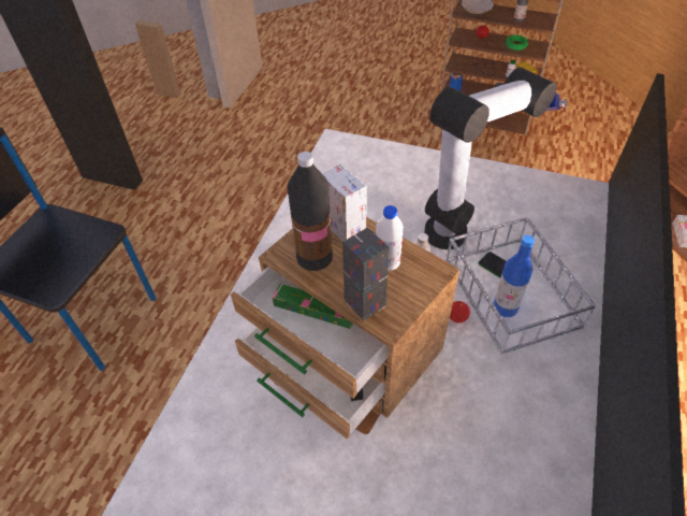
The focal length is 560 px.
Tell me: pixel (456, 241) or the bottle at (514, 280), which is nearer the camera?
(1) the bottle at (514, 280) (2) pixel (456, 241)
1
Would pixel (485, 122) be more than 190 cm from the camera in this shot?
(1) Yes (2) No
2
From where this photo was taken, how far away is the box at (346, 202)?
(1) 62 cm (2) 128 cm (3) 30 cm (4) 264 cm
2
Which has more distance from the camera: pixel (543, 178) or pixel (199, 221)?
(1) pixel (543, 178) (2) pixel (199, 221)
2
